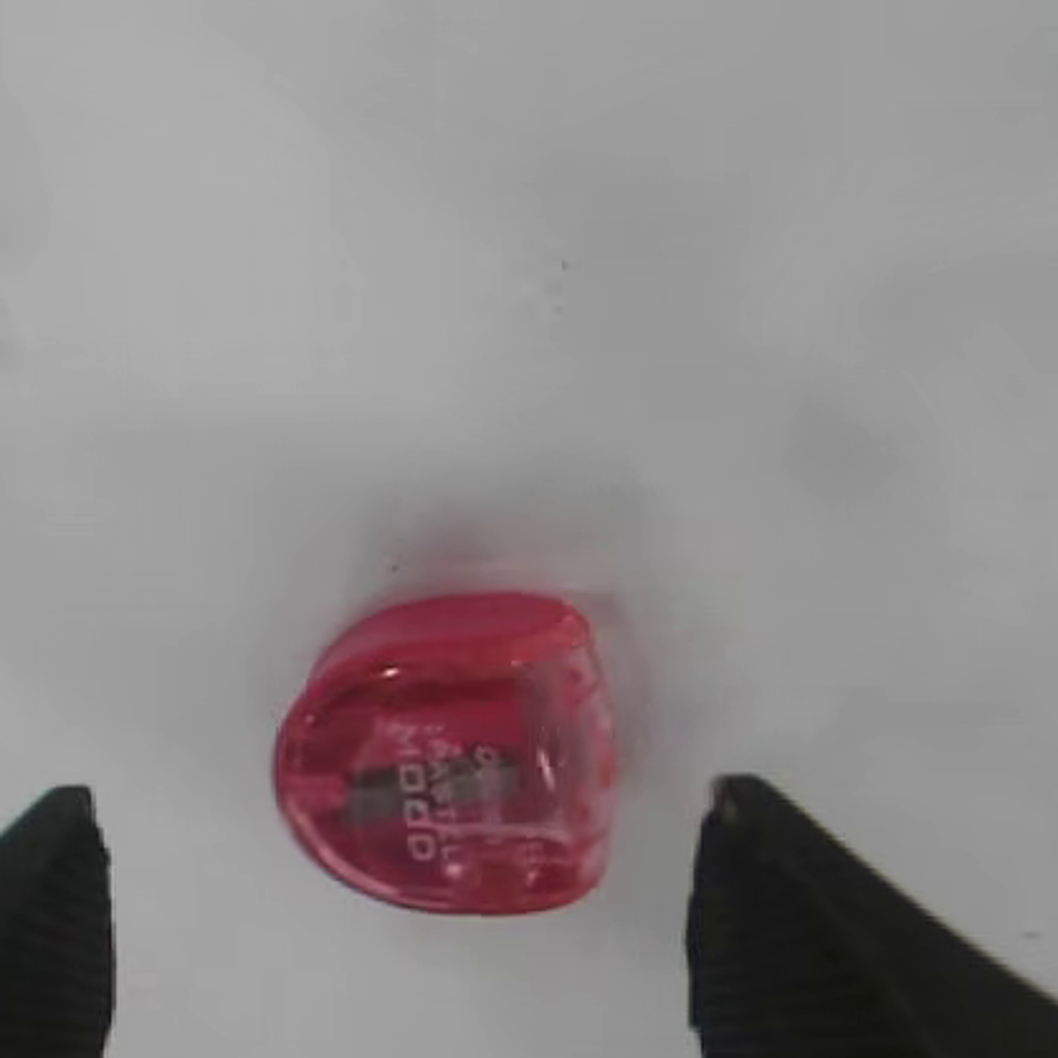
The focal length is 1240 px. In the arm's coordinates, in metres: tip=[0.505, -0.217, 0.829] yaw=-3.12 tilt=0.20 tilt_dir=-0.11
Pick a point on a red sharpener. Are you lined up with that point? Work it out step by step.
Red sharpener: pixel (451, 747)
Where the gripper would land: (431, 694)
Offset right in the picture: about 0.003 m
Offset up in the picture: about -0.007 m
Picture right, in the arm's axes = (cos(yaw), sin(yaw)) = (cos(-3.12), sin(-3.12)) = (-1.000, -0.022)
Picture up, in the arm's axes = (-sin(yaw), cos(yaw)) = (0.022, -1.000)
Move = offset right * picture right + offset up * picture up = 0.003 * (-1.000, -0.022) + (-0.007) * (0.022, -1.000) = (-0.003, 0.007) m
Goal = tip + move = (0.505, -0.217) + (-0.003, 0.007) = (0.502, -0.210) m
Distance to move = sqrt((-0.003)^2 + 0.007^2) = 0.008 m
Lined up (within 0.02 m)? 0.008 < 0.02, so yes
